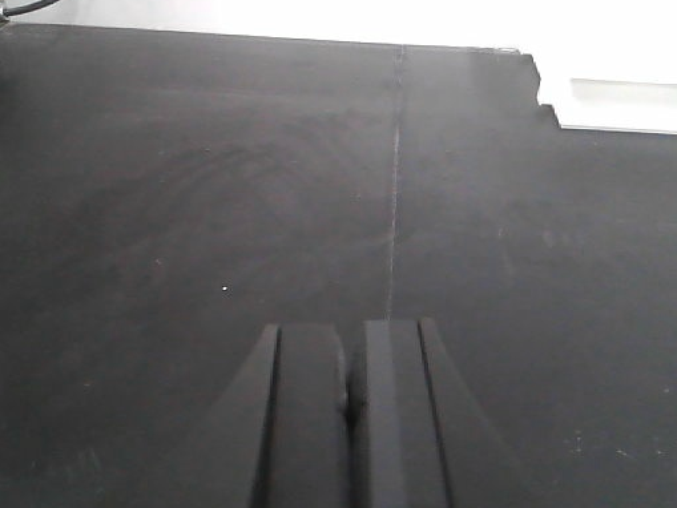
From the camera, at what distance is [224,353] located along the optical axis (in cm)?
33.1

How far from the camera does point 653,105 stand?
1.688 ft

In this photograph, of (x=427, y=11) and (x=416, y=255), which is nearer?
(x=416, y=255)

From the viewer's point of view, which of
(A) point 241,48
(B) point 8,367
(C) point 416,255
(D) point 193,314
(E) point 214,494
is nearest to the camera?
(E) point 214,494

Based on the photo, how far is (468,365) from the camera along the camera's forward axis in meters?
0.328

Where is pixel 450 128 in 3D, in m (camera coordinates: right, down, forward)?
(0.095, -0.107, 0.549)

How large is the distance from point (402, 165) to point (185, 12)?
1.276ft

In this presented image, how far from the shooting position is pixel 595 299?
37.0 cm

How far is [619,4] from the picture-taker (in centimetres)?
66.8

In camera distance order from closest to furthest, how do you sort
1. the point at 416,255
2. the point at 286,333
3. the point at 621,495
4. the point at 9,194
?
1. the point at 286,333
2. the point at 621,495
3. the point at 416,255
4. the point at 9,194

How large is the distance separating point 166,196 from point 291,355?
0.371 meters

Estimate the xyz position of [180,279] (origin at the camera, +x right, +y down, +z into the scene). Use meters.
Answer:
(-0.090, 0.015, 0.377)

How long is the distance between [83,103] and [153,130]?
9.1 cm

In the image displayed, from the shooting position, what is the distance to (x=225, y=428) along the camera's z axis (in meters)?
0.086

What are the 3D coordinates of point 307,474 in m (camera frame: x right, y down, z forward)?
(-0.004, 0.026, 0.081)

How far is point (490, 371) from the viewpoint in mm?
324

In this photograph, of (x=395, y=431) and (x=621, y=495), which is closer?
(x=395, y=431)

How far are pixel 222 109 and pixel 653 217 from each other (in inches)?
14.03

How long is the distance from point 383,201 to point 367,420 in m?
0.368

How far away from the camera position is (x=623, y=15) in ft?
2.210

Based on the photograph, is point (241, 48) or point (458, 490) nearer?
point (458, 490)

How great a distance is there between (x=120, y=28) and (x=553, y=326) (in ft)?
1.991

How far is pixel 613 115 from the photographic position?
52.9 centimetres
